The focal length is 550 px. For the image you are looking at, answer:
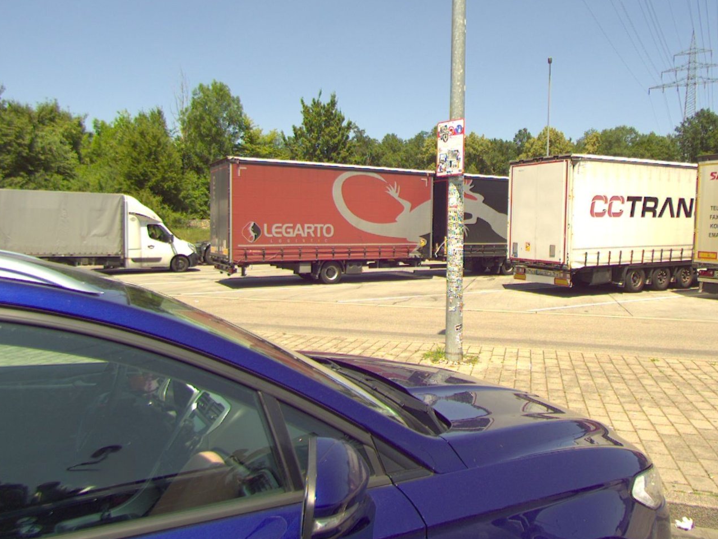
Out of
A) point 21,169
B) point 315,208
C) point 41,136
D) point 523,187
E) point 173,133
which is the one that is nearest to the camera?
point 523,187

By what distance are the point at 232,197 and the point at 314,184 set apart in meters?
2.79

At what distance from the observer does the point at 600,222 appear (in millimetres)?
16228

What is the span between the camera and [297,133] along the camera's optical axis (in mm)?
45334

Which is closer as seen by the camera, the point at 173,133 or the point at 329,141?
the point at 329,141

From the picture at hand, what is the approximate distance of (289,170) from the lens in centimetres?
1824

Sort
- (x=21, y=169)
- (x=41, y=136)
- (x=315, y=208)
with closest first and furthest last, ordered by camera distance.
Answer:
(x=315, y=208) → (x=21, y=169) → (x=41, y=136)

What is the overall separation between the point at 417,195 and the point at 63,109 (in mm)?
41923

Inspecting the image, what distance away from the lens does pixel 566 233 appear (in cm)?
1567

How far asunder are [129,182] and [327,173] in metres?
23.3

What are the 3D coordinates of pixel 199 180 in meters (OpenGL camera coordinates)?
(-11.81, 6.36, -41.39)

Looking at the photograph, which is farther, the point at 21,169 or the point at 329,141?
the point at 329,141

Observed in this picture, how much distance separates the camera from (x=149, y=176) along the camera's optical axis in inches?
1450

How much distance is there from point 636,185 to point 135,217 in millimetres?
18874

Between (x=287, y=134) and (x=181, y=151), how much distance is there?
8.62m

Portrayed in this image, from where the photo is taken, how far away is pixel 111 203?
73.3 feet

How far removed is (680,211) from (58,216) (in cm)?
2255

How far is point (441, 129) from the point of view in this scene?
21.5ft

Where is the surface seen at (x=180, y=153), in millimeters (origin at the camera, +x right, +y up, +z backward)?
(-14453, 9064, -45157)

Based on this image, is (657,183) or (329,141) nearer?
(657,183)

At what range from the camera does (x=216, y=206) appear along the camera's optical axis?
18103 mm

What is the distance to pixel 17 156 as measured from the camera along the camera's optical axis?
37.3 meters

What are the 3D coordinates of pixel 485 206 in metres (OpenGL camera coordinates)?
(5.18, 2.47, -22.30)
